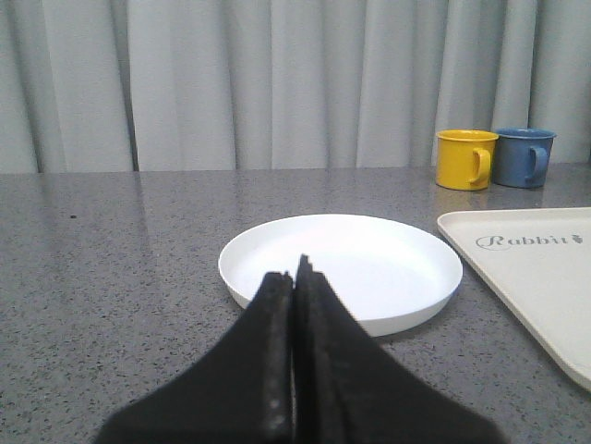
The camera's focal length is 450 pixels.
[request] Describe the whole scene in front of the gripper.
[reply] A white dish sits on a dark speckled surface, with part of a cream tray marked "Rabbit" to its right. A yellow mug and a blue mug stand at the back right, in front of a pale curtain-like backdrop. The dark gripper reaches in from the bottom of the view.
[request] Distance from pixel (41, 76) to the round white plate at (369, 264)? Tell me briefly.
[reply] Between the round white plate at (369, 264) and pixel (41, 76), the distance is 57.1 cm.
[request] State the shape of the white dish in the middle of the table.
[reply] The white dish is round with a shallow, raised rim.
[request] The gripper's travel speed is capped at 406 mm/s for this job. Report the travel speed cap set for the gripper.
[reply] 406 mm/s
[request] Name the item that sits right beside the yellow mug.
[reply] A blue mug is right next to the yellow mug.
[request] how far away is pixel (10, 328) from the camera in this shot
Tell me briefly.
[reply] Pixel (10, 328) is at a depth of 30.2 cm.
